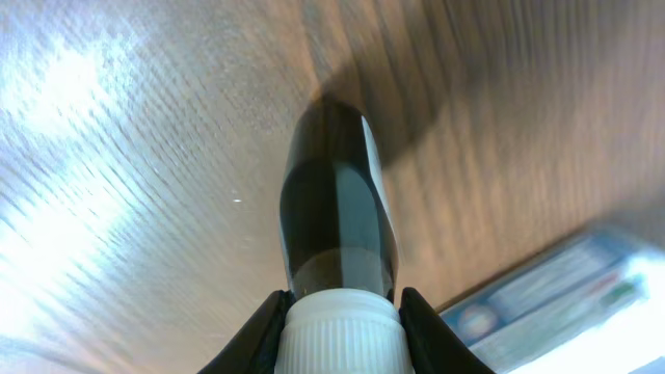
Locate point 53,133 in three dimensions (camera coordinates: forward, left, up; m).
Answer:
(0.134, 0.113, 0.022)

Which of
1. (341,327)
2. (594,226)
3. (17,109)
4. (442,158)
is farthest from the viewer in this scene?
(594,226)

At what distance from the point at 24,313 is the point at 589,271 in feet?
1.004

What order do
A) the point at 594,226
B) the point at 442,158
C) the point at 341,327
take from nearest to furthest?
the point at 341,327, the point at 442,158, the point at 594,226

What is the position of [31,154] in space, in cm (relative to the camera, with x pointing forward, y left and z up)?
(13.6, 12.4, 1.4)

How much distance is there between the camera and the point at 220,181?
157 mm

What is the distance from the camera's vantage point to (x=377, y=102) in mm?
155

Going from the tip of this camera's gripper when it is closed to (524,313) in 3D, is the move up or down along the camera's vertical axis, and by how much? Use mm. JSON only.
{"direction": "down", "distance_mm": 37}

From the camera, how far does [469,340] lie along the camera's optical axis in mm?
189

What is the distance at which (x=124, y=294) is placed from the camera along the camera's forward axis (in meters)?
0.174

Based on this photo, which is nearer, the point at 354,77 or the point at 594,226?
the point at 354,77

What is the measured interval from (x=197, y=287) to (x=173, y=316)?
25 mm

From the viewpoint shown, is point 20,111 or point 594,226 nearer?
point 20,111

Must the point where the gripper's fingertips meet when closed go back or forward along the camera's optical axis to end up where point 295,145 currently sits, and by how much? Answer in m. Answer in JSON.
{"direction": "forward", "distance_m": 0.055}

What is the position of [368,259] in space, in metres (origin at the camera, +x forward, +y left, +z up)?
(0.094, -0.009, -0.020)

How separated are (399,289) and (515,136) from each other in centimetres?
11.2

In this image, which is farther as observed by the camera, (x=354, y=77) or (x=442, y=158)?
(x=442, y=158)

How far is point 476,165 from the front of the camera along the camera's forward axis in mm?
182

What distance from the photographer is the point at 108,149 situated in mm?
141

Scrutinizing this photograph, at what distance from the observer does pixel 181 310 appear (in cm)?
18.6

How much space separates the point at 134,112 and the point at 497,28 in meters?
0.160

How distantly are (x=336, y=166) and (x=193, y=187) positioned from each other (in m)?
0.074

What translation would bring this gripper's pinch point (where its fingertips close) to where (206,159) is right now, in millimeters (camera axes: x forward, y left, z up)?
(56, 57, 46)

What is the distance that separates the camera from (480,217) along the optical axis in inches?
7.85

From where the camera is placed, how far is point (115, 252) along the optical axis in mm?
163

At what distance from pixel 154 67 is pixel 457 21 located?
0.127 m

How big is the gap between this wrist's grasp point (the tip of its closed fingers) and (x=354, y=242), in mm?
19
